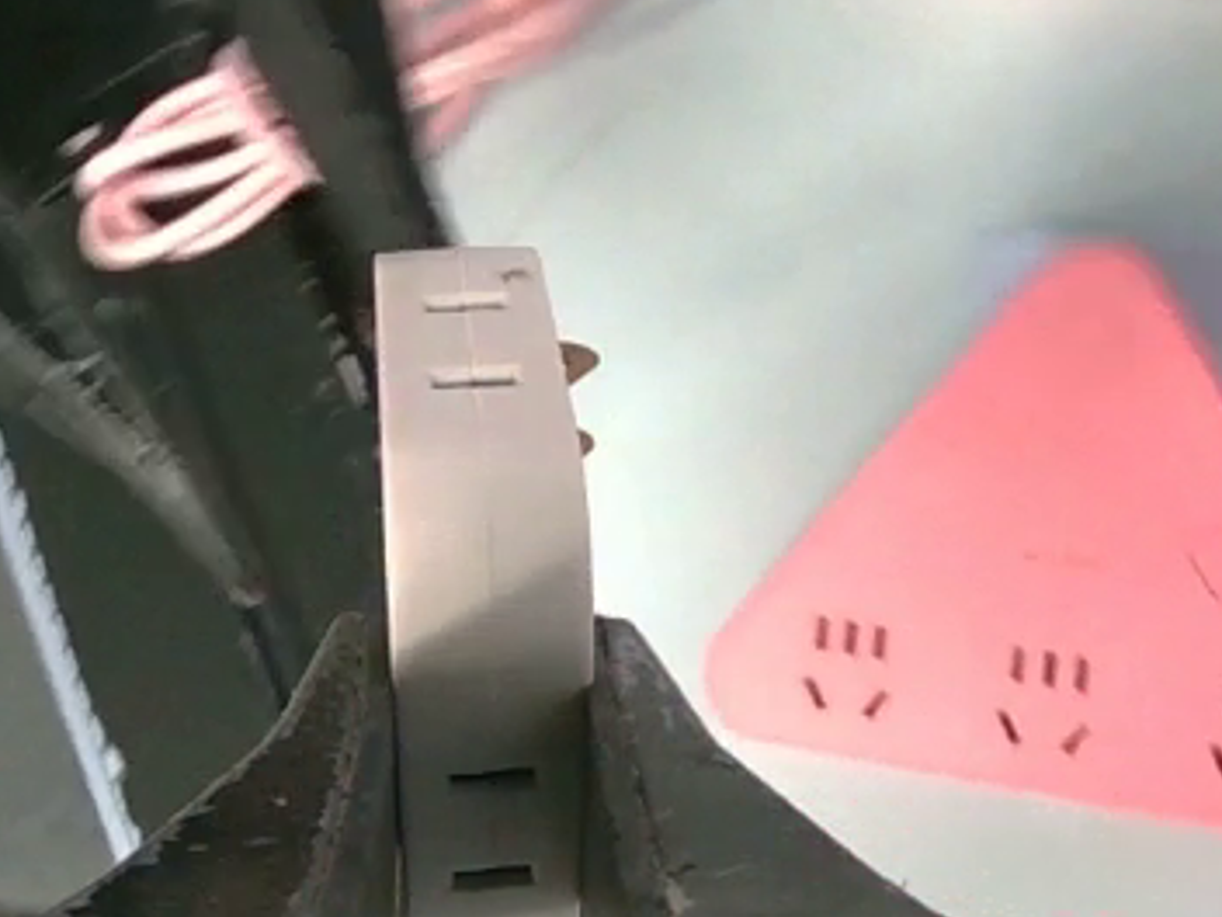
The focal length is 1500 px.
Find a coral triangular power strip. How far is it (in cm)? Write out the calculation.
Location: (1053, 620)
Opposite edges: (1066, 796), (1166, 292)
Span in the image = sqrt((1166 - 1066)^2 + (796 - 292)^2) = 514 px
Actual span: about 10.6 cm
Distance = focal length * actual span / span in the image = 1500 * 10.6 / 514 = 30.9 cm
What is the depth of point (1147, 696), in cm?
30.3
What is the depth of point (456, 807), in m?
0.130
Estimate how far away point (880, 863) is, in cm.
35.4
